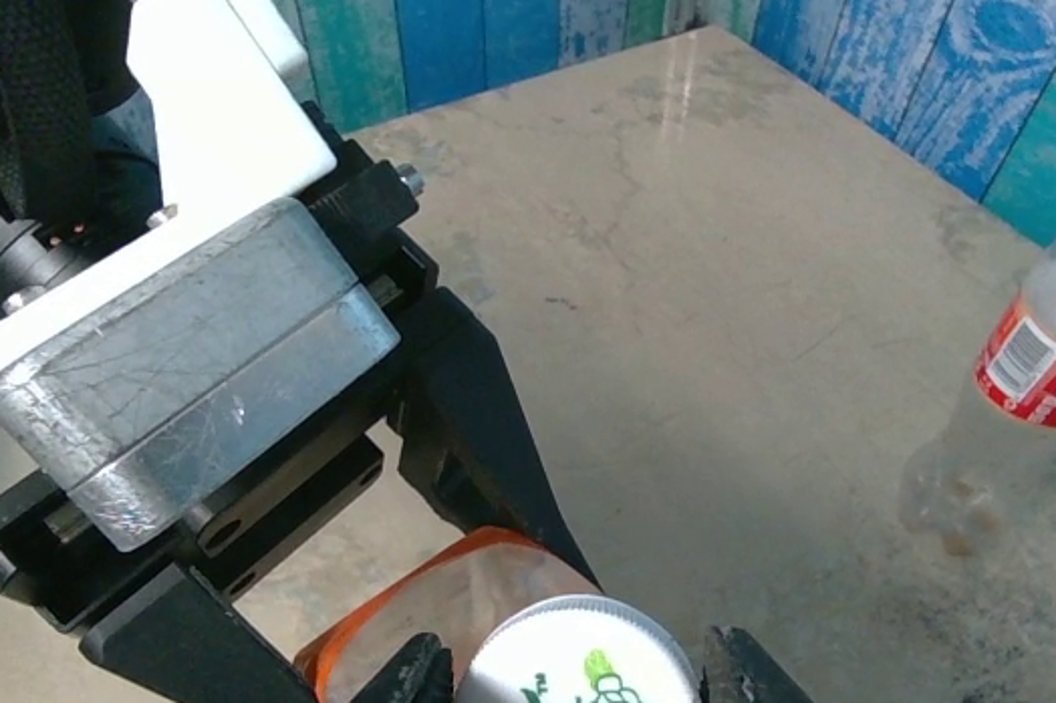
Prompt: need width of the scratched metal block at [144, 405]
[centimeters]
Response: 2.2

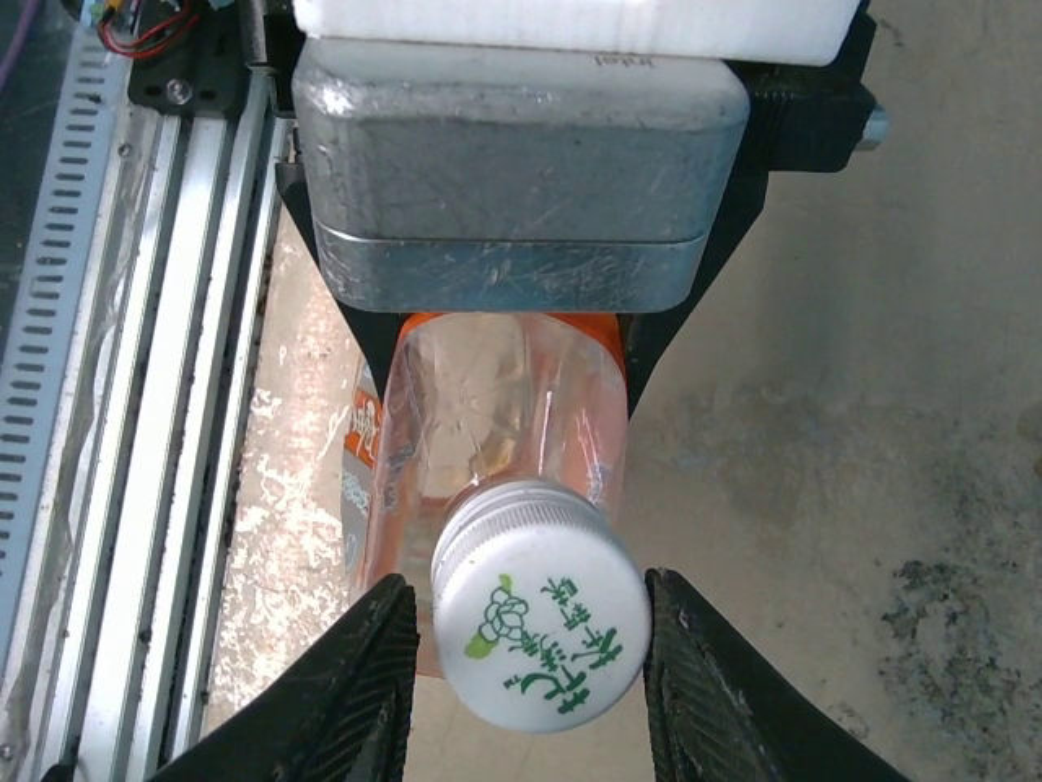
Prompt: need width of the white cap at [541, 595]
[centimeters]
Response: 2.9

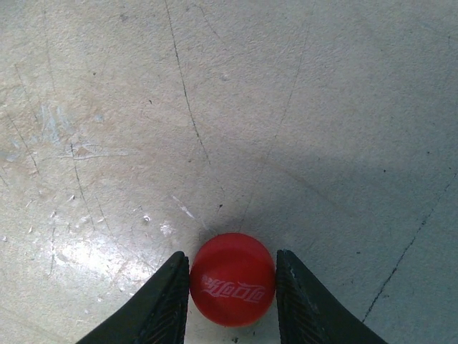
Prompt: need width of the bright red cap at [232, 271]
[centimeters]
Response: 2.7

